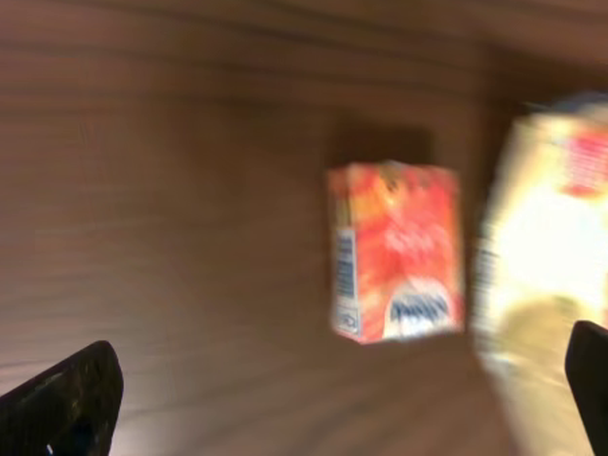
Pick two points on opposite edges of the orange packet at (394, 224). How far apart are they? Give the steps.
True size ≈ 7.7 cm
Edges: (393, 163), (398, 337)
Size in the image = √((398 - 393)² + (337 - 163)²) = 174 px
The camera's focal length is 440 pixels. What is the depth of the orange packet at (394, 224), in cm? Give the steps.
Distance = focal length · true size / size in the image = 440 · 7.7 / 174 = 19.5 cm
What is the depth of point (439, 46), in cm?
22.9
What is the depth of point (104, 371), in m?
0.088
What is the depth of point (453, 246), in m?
0.204
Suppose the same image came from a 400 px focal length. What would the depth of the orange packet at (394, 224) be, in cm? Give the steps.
Distance = focal length · true size / size in the image = 400 · 7.7 / 174 = 17.7 cm
